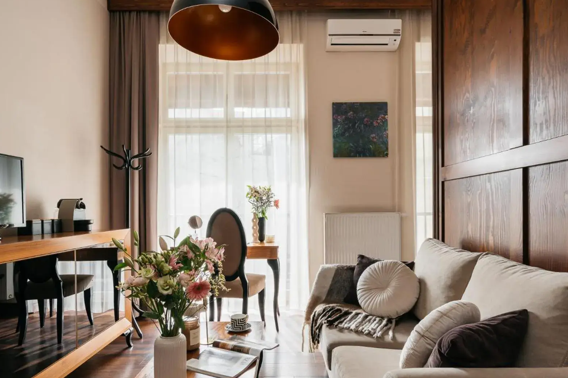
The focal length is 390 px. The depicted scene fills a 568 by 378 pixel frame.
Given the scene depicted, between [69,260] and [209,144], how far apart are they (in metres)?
1.98

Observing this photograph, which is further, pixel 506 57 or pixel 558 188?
pixel 506 57

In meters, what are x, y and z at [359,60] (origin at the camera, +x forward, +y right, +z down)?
(4.03, 0.76, -1.29)

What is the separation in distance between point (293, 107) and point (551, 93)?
8.52 feet

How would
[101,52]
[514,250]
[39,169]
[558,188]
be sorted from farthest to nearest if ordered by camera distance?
[101,52] → [39,169] → [514,250] → [558,188]

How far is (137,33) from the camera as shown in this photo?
12.8 ft

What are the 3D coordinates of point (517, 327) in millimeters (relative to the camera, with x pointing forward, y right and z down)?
(1156, 695, 413)

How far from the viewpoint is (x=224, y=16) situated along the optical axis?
184 centimetres

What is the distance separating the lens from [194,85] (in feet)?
13.0

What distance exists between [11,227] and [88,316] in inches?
28.0

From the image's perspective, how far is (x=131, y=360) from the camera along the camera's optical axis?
2.59 metres

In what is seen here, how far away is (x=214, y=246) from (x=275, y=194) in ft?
7.92

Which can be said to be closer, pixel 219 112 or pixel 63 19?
pixel 63 19

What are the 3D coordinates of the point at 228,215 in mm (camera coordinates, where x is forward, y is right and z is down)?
(3093, -435, 209)

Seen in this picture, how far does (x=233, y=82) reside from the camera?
13.0 ft

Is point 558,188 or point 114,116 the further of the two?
point 114,116

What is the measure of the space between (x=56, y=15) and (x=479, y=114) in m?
3.06

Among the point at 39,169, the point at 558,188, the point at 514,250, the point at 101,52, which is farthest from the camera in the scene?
the point at 101,52

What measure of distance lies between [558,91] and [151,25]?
3.54m

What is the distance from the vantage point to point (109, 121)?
3.89 m

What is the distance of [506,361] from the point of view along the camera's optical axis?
3.66 ft

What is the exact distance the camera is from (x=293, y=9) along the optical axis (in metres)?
3.92

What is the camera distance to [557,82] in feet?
5.13
